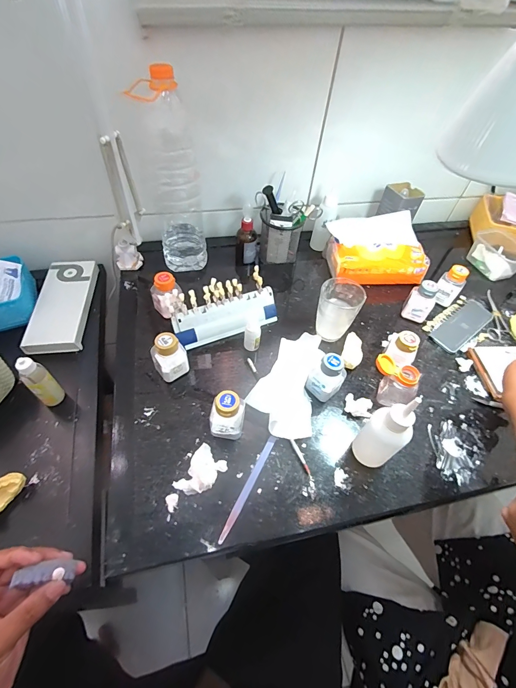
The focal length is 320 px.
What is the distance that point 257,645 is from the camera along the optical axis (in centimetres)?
46.4

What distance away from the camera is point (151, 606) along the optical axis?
893 millimetres

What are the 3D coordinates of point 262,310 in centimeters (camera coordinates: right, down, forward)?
(0.8, -5.8, 55.0)

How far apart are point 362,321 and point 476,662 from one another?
51.6 centimetres

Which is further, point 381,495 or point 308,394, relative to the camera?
point 308,394

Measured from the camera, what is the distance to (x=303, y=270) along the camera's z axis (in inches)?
31.00

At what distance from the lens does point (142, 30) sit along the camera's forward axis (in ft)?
1.423

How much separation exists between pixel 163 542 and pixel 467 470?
15.48 inches

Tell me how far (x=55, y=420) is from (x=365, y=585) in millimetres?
589

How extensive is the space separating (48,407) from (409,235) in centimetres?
71.1

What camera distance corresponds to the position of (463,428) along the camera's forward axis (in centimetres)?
46.6

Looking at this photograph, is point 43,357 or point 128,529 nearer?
point 128,529

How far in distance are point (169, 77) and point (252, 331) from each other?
36.9cm

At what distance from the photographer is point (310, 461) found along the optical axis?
424mm

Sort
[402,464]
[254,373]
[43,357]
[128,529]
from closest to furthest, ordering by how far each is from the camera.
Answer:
1. [128,529]
2. [402,464]
3. [254,373]
4. [43,357]

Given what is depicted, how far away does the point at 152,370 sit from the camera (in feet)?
1.606

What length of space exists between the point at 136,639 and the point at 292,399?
34.34 inches

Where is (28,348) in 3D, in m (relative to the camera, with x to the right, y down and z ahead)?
(-0.395, 0.007, 0.557)

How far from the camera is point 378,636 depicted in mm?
516

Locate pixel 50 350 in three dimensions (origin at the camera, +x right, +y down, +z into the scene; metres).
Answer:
(-0.358, 0.011, 0.560)

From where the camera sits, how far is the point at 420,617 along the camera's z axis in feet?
1.720

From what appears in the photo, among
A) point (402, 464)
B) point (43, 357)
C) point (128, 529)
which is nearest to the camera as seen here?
point (128, 529)
